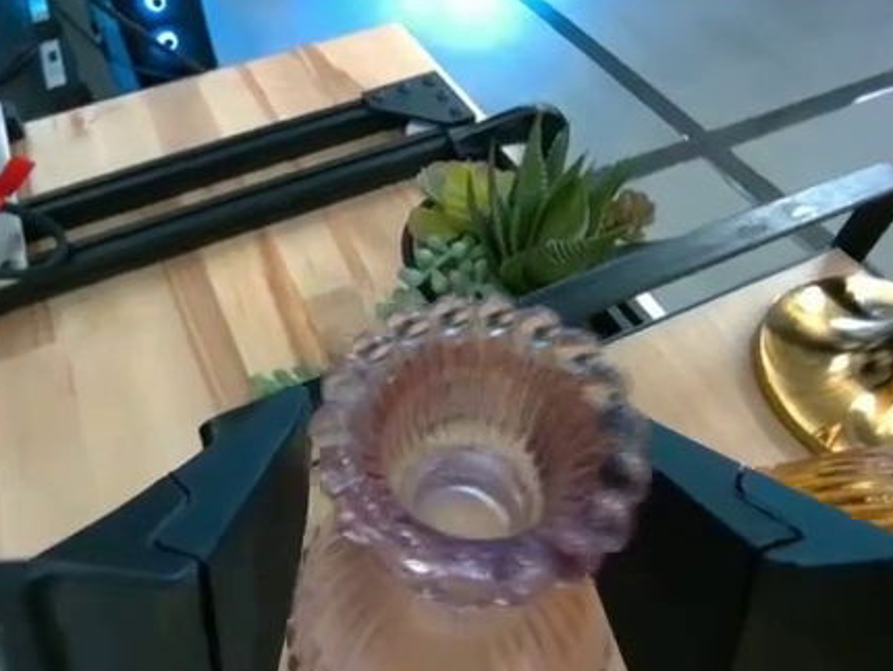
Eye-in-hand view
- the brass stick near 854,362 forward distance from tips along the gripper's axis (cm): 5.7
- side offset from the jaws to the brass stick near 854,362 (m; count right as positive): +0.108
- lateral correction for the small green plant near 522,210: right
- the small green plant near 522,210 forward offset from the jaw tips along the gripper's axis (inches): 7.6
